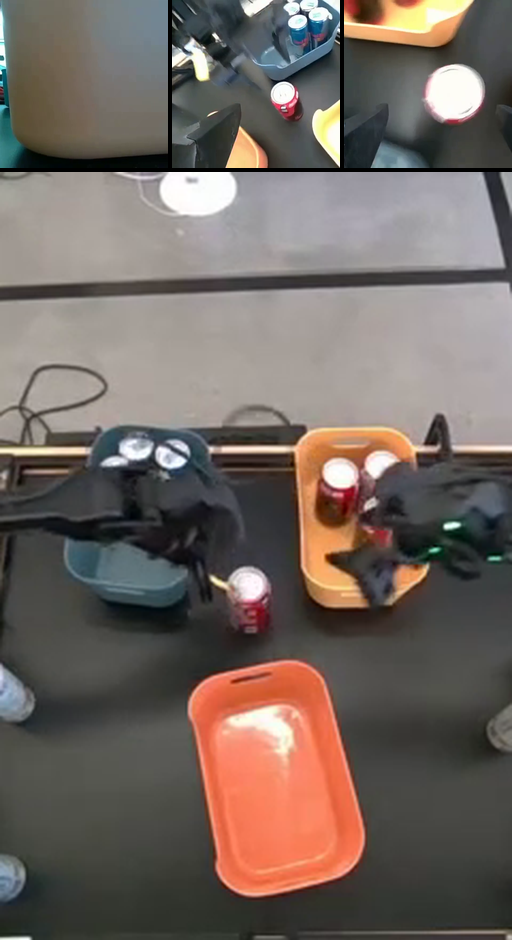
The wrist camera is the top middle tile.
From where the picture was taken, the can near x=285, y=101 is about 32 cm away.
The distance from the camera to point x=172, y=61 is 74 cm.
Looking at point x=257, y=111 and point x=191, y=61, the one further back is point x=191, y=61.
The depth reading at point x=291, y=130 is 41 cm.
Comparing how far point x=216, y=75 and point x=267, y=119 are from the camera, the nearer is point x=216, y=75.
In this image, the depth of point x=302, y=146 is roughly 38 cm.
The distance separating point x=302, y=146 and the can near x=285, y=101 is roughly 15 cm.
